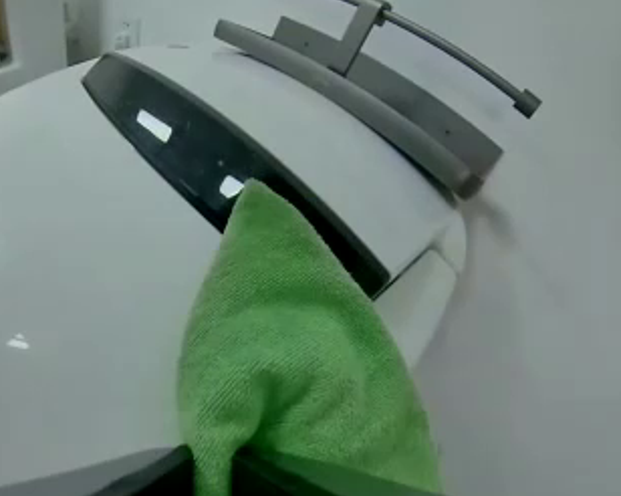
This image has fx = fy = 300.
Q1. Along the viewing direction, how far away is the spot at pixel (333, 388)? Use centimeters. Digits only.
A1. 10

Q2. What's the camera's distance to the spot at pixel (261, 93)? Use centimeters. Digits only.
A2. 22

Q3. Do you have the cloth in sight?
A3. Yes.

